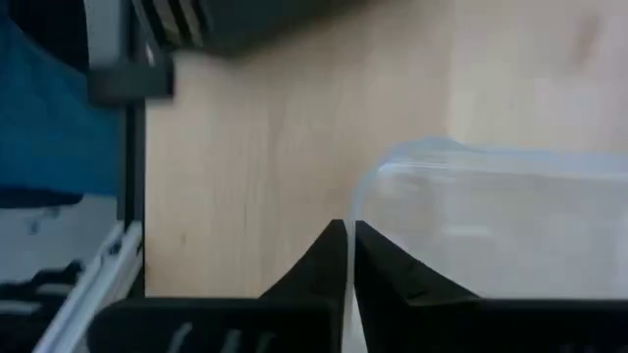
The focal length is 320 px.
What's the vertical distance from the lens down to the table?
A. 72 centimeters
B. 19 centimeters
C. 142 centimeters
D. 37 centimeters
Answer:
B
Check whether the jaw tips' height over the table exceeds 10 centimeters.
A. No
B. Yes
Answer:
A
